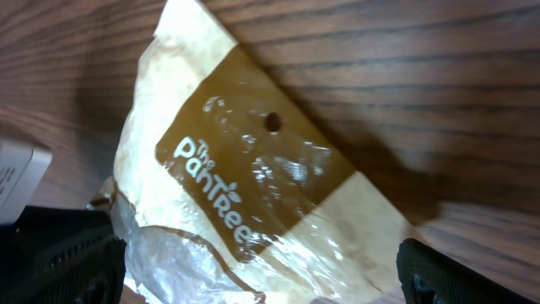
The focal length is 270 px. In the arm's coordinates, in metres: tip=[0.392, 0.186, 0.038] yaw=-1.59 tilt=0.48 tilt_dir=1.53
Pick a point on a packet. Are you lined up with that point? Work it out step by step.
Packet: pixel (254, 222)
Going straight down, the gripper lands at: (295, 211)
Gap right in the picture ≈ -0.018 m
Gap up in the picture ≈ -0.009 m
Picture right, in the arm's axes = (cos(yaw), sin(yaw)) = (cos(-1.59), sin(-1.59)) = (-0.019, -1.000)
Picture up, in the arm's axes = (-sin(yaw), cos(yaw)) = (1.000, -0.019)
Move = gap right * picture right + gap up * picture up = -0.018 * (-0.019, -1.000) + (-0.009) * (1.000, -0.019) = (-0.009, 0.018) m
Goal = tip + move = (0.392, 0.186) + (-0.009, 0.018) = (0.383, 0.204) m
Distance to move = sqrt((-0.009)^2 + 0.018^2) = 0.02012 m
Lined up (within 0.02 m)? 0.02012 >= 0.02, so no
